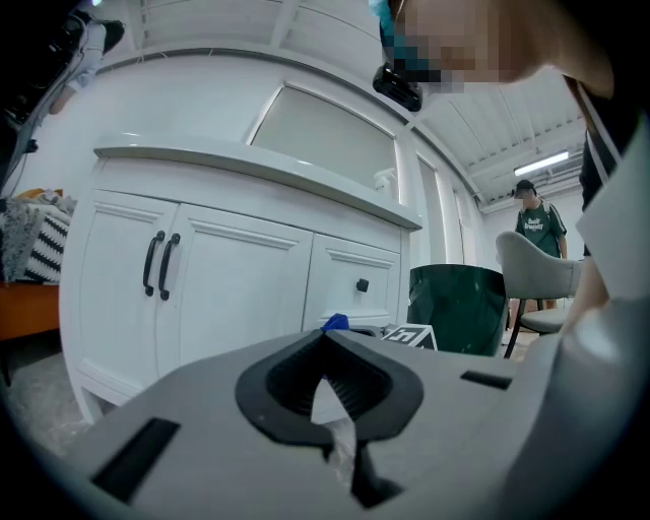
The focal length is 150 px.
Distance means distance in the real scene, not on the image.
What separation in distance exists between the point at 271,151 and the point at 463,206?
3631mm

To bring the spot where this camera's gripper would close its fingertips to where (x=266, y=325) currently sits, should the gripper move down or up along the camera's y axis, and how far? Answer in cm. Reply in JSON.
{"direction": "down", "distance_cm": 8.0}

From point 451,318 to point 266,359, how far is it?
1.091 m

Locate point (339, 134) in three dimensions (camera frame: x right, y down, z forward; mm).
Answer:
(158, -1239, 1280)

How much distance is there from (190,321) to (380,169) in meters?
1.856

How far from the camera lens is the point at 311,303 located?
321 mm

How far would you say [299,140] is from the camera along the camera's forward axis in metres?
1.079

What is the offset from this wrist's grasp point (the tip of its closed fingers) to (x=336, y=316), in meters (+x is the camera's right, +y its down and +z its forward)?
(0.018, 0.066, 0.193)

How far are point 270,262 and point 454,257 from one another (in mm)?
2660

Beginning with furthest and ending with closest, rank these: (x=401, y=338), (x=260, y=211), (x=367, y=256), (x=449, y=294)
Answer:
1. (x=449, y=294)
2. (x=367, y=256)
3. (x=260, y=211)
4. (x=401, y=338)

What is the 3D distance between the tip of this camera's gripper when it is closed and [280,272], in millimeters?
218

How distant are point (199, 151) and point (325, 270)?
1.205ft

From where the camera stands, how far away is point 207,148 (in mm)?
222

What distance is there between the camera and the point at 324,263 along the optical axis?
34.3 cm

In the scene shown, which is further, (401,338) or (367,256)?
(367,256)

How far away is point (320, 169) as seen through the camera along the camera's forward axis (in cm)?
32.1

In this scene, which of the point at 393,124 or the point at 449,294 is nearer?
the point at 449,294

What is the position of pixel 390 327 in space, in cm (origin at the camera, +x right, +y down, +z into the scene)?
(11.6, 12.0, 24.2)

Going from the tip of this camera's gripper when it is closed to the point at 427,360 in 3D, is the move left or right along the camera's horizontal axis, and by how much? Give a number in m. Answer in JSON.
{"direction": "right", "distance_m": 0.044}

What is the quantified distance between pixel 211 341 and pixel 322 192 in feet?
1.296

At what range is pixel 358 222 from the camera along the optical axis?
1.301 ft

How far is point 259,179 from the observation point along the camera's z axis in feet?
0.987

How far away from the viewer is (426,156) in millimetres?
1932

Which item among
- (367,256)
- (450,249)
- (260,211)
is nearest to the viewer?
(260,211)

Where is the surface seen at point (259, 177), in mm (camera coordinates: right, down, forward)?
(-140, -178, 298)

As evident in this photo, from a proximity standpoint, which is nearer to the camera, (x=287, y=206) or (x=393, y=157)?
(x=287, y=206)

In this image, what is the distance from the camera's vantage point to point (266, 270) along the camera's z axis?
0.293 meters
